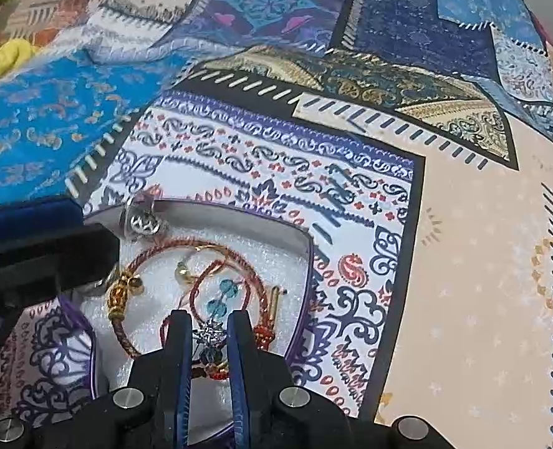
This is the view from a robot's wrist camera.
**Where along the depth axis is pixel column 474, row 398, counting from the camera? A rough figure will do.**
145 millimeters

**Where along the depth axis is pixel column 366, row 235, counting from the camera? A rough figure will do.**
192 millimeters

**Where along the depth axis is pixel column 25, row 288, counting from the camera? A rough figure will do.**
75 millimeters

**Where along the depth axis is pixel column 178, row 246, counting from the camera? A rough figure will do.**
154 millimeters

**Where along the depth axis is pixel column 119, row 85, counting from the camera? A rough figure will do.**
284 millimeters

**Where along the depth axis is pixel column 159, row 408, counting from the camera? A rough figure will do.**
73 millimeters

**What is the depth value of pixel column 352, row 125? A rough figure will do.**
234 millimeters

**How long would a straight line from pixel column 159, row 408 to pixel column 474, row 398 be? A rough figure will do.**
141 millimeters

